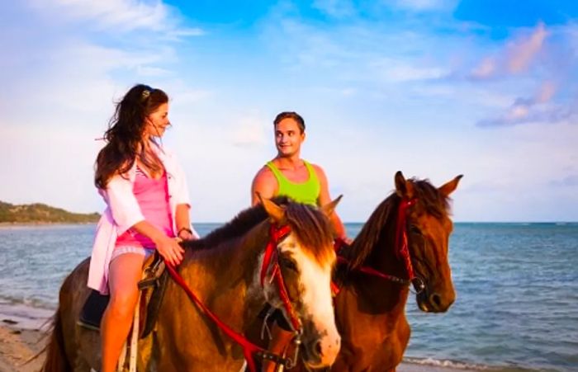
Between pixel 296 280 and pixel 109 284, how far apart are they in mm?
1414

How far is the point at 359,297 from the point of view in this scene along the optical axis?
14.9ft

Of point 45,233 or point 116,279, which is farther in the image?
point 45,233

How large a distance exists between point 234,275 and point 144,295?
645 mm

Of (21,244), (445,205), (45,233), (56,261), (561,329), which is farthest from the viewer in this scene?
(45,233)

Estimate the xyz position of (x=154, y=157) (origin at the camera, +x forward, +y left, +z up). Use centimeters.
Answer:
(386, 89, 19)

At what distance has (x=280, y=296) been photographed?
2.88m

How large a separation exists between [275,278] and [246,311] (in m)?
0.47

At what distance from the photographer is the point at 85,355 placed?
13.5 ft

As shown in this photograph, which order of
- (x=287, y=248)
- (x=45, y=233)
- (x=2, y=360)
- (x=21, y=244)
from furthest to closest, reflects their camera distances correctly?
(x=45, y=233) → (x=21, y=244) → (x=2, y=360) → (x=287, y=248)

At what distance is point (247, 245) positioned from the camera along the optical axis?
3.22 metres

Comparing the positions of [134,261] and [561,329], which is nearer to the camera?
[134,261]

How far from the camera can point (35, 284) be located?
68.3ft

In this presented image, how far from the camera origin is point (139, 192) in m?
3.84

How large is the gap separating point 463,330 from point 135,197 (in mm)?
10396

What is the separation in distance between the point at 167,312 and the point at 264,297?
750 millimetres

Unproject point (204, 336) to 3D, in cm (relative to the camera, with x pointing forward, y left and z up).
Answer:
(333, 48, -86)

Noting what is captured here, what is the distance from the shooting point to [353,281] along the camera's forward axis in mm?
4637

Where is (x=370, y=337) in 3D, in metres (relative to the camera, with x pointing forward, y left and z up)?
(4.41, -0.62, -1.15)

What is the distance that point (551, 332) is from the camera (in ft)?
39.0

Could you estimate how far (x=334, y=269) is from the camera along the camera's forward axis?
3.00m

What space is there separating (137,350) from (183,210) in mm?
1003

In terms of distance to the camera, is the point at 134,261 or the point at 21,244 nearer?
the point at 134,261
